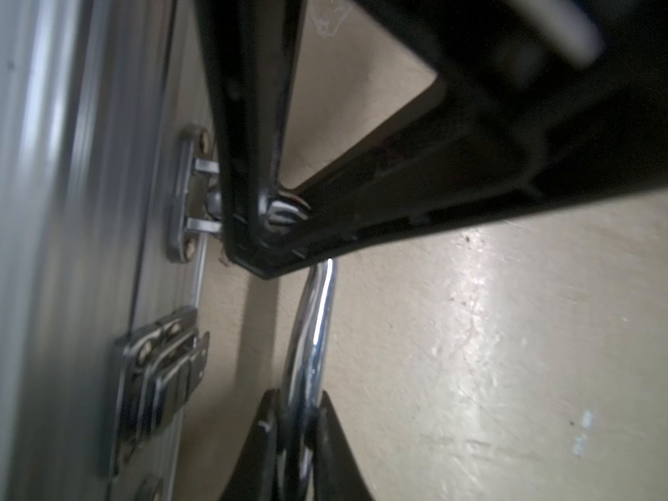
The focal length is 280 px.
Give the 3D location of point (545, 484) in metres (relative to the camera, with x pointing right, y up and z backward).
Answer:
(0.074, -0.077, -0.112)

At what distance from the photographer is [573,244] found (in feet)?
0.39

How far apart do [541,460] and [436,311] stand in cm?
5.9

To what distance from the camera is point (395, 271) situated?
0.376 feet

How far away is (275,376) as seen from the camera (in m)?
0.11

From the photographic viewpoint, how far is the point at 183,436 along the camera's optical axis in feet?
0.34

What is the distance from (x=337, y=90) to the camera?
4.67 inches

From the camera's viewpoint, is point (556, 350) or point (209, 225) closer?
point (209, 225)

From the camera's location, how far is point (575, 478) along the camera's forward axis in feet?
0.37

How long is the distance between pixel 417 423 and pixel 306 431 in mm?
53

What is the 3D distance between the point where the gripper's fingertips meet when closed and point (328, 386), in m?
0.02

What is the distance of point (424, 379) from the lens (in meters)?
0.11

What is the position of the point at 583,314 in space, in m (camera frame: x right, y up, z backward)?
(0.091, -0.022, -0.118)

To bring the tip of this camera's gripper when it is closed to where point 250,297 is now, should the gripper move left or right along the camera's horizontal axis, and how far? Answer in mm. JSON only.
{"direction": "left", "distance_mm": 21}

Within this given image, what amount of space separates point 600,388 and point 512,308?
0.128 ft

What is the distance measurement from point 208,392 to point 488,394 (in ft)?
0.35

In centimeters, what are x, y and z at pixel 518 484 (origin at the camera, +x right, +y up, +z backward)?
(6.5, -7.8, -11.1)

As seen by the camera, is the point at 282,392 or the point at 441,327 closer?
the point at 282,392

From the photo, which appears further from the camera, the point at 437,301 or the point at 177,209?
the point at 437,301

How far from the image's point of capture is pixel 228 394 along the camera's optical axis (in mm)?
107

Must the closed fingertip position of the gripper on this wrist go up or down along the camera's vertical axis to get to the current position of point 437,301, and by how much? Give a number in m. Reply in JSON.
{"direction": "up", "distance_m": 0.030}

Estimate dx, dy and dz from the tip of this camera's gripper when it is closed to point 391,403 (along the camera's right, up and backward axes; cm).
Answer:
(3.4, -0.6, -1.5)

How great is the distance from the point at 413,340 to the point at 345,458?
0.178 ft

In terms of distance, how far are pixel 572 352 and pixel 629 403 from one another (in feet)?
0.08

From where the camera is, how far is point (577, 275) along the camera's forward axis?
0.12 metres
